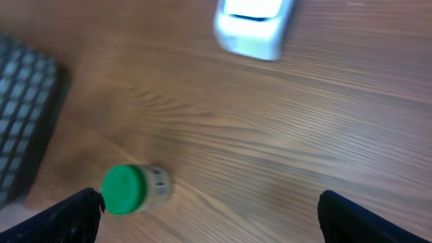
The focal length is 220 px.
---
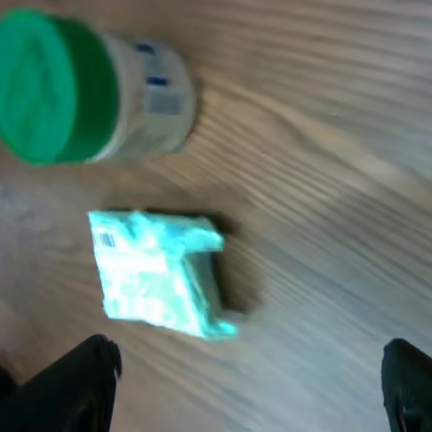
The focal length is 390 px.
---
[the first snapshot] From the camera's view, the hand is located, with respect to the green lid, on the right.
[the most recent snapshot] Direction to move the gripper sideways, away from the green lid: right.
